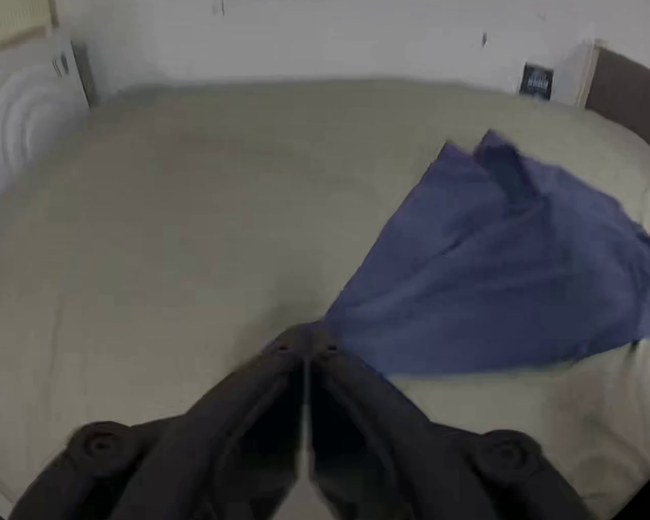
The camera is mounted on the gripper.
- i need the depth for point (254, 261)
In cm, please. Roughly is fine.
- Approx. 28 centimeters.
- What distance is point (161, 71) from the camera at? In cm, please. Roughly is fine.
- Approx. 83 centimeters.
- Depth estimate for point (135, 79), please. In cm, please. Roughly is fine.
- Approx. 84 centimeters.
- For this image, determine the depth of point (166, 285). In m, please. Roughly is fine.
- Approx. 0.26 meters.
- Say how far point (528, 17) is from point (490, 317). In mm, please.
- Approx. 1206 millimeters.
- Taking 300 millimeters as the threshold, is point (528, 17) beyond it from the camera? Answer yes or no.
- Yes.
